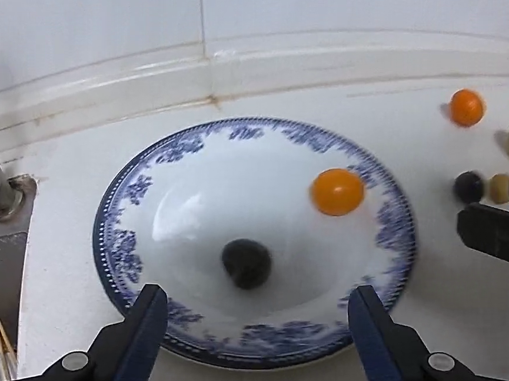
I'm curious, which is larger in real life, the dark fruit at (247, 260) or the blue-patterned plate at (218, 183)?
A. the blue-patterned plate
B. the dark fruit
A
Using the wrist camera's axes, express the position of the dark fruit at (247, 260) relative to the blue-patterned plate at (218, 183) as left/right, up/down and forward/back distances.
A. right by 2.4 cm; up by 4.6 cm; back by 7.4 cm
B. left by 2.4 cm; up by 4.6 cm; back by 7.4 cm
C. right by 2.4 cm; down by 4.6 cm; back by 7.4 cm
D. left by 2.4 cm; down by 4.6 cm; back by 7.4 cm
C
